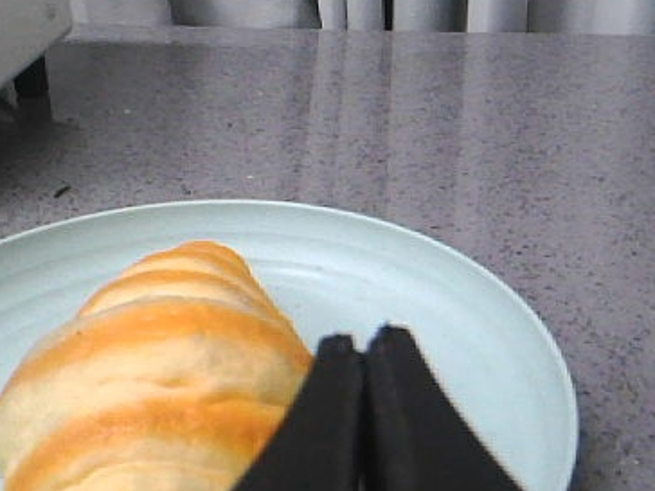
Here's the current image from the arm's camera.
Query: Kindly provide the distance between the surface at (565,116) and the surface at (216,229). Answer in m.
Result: ~0.239 meters.
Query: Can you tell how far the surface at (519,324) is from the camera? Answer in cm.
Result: ~25.5 centimeters.
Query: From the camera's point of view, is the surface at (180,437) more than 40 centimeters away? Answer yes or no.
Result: No.
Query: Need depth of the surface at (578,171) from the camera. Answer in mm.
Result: ~406 millimeters.
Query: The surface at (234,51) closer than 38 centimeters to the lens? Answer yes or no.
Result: No.
